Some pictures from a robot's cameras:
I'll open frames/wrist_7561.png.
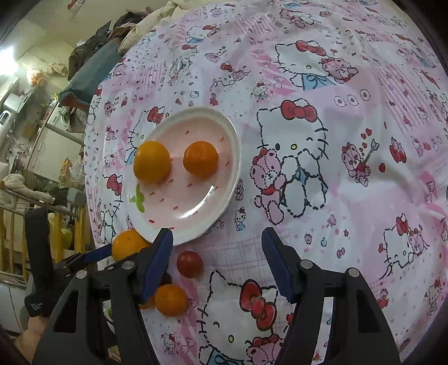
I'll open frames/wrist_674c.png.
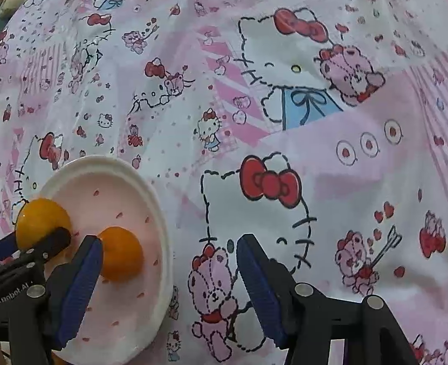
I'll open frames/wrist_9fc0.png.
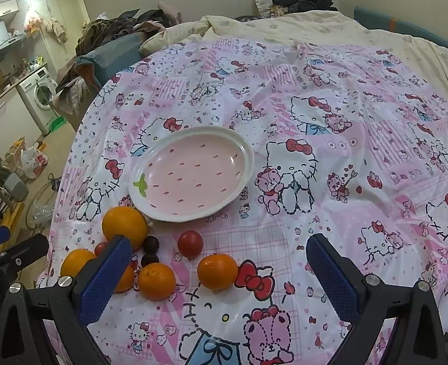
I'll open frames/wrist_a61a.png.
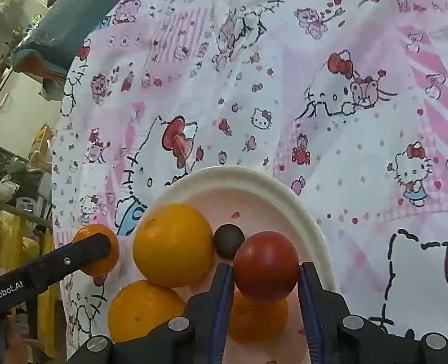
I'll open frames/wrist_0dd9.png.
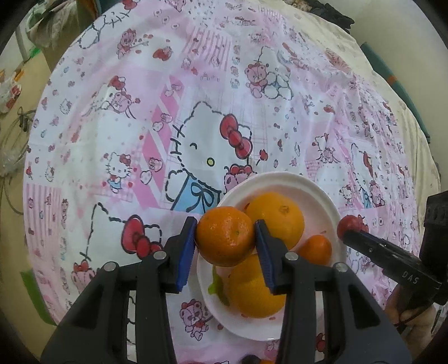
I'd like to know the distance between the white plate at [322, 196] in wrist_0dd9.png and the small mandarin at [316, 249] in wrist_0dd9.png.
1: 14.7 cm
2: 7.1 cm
2: 7.1 cm
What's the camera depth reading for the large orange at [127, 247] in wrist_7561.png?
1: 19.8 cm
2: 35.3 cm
1: 19.8 cm
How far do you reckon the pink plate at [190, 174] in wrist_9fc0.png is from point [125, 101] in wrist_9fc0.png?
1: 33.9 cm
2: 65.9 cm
1: 33.9 cm
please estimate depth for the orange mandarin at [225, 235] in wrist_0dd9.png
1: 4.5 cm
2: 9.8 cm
2: 9.8 cm
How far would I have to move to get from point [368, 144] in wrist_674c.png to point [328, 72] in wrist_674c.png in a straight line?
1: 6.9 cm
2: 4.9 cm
1: 6.9 cm
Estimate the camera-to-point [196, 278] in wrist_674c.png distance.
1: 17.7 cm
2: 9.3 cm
1: 17.7 cm
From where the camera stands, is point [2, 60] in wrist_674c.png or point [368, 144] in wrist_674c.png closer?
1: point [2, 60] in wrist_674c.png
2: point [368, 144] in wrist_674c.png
2: point [368, 144] in wrist_674c.png
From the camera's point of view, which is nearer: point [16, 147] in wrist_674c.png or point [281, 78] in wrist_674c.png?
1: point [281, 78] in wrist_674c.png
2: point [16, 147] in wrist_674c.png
1: point [281, 78] in wrist_674c.png
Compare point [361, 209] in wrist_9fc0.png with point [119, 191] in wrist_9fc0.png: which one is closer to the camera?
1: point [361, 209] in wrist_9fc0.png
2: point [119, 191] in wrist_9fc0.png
1: point [361, 209] in wrist_9fc0.png
